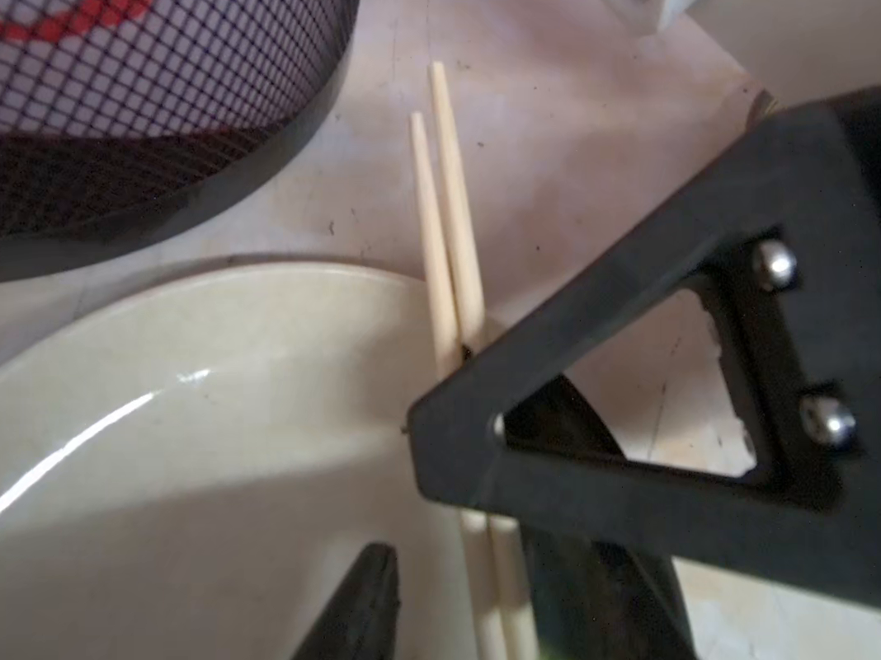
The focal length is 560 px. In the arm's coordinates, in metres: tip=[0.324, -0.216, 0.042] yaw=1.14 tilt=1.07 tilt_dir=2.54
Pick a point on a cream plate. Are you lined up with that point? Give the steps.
Cream plate: at (71, 580)
Going straight down, the gripper lands at: (487, 569)
Error right in the image: about -0.069 m
Error up in the image: about -0.001 m
Image right, in the arm's axes = (cos(yaw), sin(yaw)) = (cos(1.14), sin(1.14)) = (0.418, 0.909)
Image up, in the arm's axes = (-sin(yaw), cos(yaw)) = (-0.909, 0.418)
Move = error right * image right + error up * image up = -0.069 * (0.418, 0.909) + (-0.001) * (-0.909, 0.418) = (-0.028, -0.063) m
New position = tip + move = (0.324, -0.216) + (-0.028, -0.063) = (0.296, -0.279) m
Distance to move = sqrt((-0.028)^2 + (-0.063)^2) = 0.069 m
Lined up (within 0.02 m)? 0.069 >= 0.02, so no
